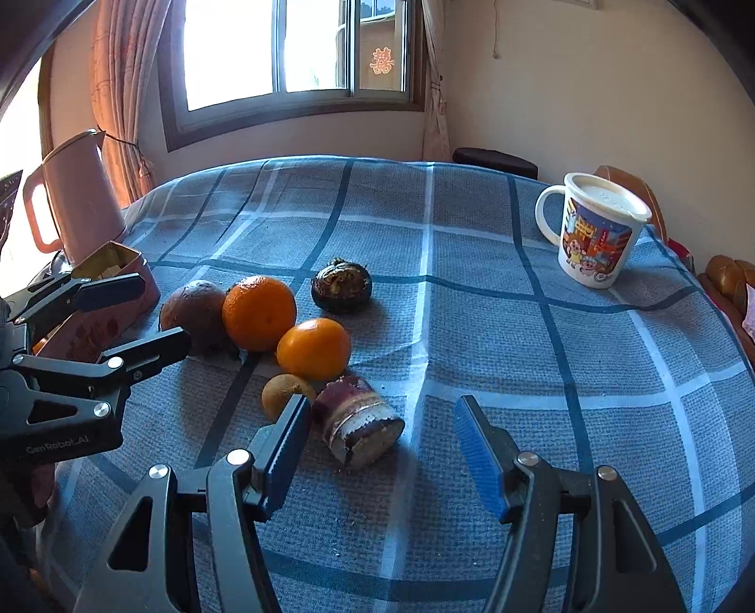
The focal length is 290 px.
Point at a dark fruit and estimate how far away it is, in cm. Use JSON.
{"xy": [342, 288], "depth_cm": 19.5}
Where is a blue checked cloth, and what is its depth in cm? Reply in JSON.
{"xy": [457, 294], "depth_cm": 21.9}
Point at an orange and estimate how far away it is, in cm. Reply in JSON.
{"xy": [260, 305], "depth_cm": 15.8}
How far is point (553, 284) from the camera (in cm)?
24.1
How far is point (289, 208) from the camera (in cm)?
31.9
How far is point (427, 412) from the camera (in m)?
0.143
